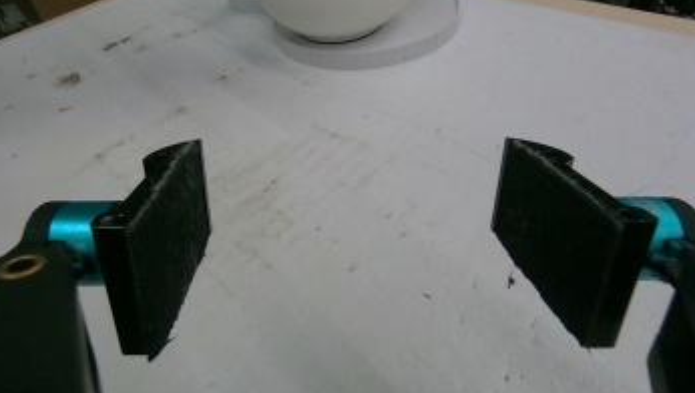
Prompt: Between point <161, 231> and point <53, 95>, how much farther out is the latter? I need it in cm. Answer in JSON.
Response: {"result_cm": 28.9}

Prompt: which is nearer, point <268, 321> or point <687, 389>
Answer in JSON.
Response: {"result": "point <687, 389>"}

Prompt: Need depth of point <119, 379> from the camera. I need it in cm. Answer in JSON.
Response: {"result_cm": 18.1}

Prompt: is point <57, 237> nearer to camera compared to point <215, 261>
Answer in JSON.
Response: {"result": true}

